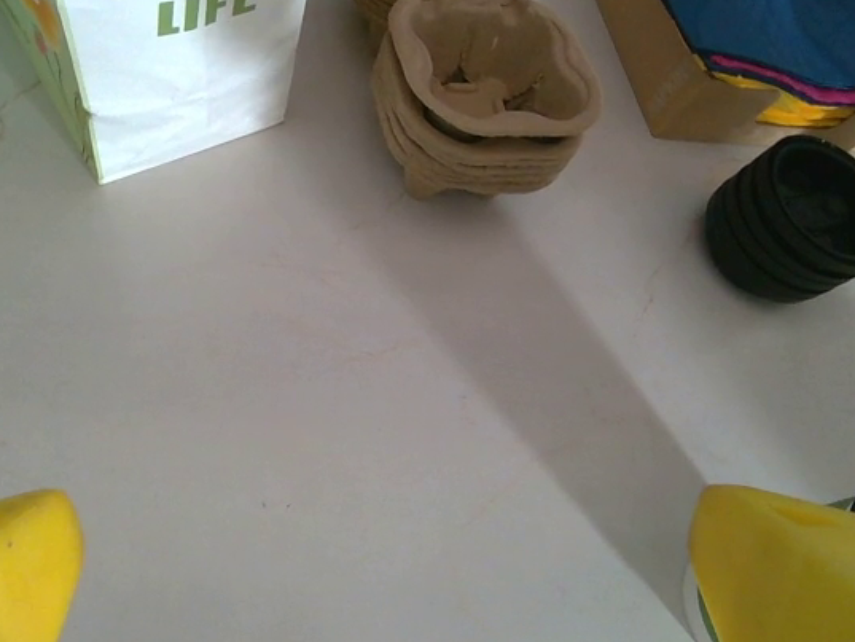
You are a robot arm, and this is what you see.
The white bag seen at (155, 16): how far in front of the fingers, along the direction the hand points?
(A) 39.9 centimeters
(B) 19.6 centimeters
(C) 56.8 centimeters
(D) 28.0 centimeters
B
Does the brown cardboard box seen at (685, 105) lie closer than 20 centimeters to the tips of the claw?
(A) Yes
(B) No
B
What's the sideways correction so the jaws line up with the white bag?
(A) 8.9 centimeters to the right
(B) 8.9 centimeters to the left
B
